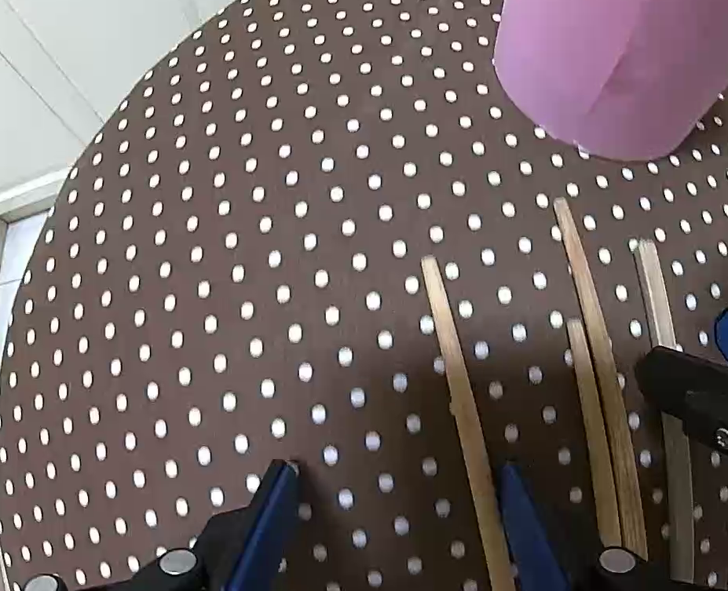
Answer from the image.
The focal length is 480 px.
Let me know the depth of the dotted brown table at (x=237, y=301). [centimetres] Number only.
13.8
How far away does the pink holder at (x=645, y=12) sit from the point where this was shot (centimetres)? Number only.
8.9
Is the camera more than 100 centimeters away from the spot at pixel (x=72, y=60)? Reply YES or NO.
NO
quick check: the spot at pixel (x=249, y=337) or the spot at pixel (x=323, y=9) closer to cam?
spot at pixel (x=249, y=337)
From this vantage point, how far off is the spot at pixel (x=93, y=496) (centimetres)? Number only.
12.3
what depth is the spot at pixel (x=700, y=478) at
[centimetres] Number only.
10.8
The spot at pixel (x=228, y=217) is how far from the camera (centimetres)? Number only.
14.7
